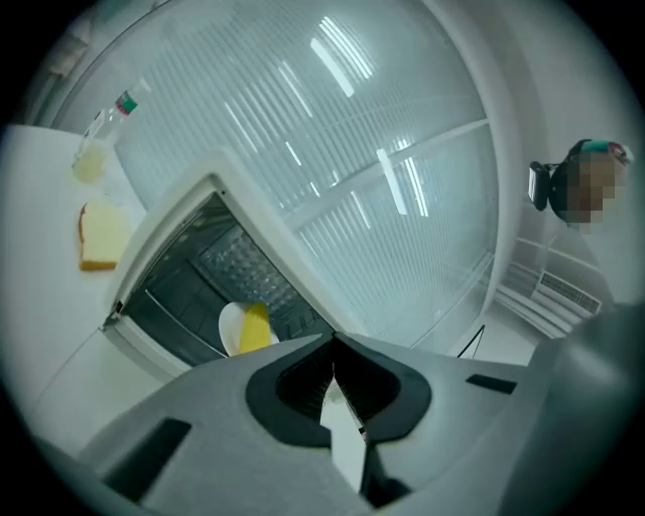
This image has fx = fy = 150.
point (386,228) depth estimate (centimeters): 48.7
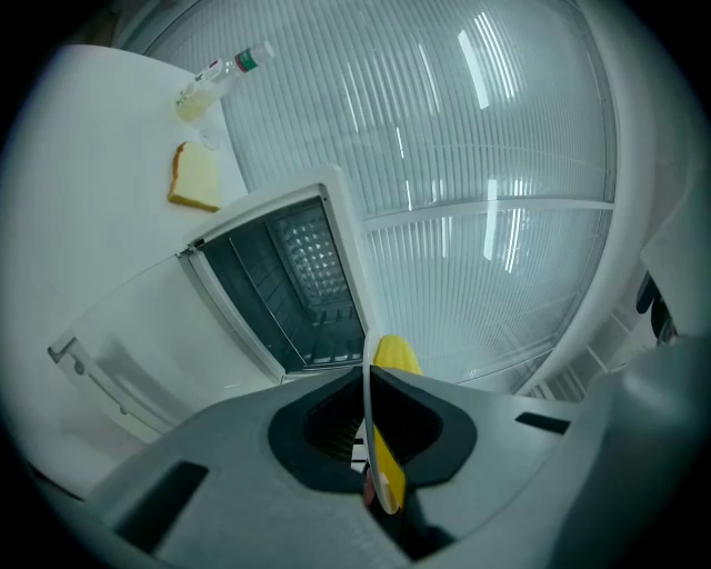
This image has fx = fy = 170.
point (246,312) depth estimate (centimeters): 27.8
